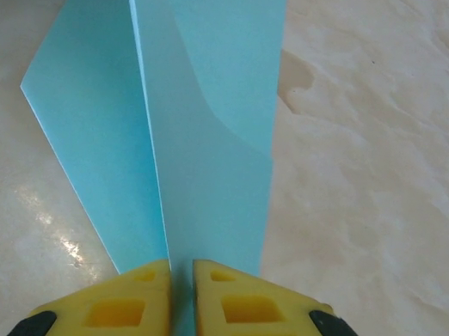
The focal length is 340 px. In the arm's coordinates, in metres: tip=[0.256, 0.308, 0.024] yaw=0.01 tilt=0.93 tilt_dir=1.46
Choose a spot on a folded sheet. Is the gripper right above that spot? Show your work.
Folded sheet: pixel (200, 111)
Going straight down, the gripper lands at: (176, 282)
Offset right in the image ~ 0.009 m
Offset up in the image ~ 0.065 m
Image right, in the arm's axes = (cos(yaw), sin(yaw)) = (cos(0.01), sin(0.01)) = (1.000, 0.010)
Image up, in the arm's axes = (-sin(yaw), cos(yaw)) = (-0.010, 1.000)
Move = offset right * image right + offset up * image up = 0.009 * (1.000, 0.010) + 0.065 * (-0.010, 1.000) = (0.008, 0.065) m
Target = tip + move = (0.256, 0.308) + (0.008, 0.065) = (0.264, 0.373) m
Distance to move = sqrt(0.008**2 + 0.065**2) = 0.065 m
Lined up (within 0.02 m)? 0.065 >= 0.02, so no
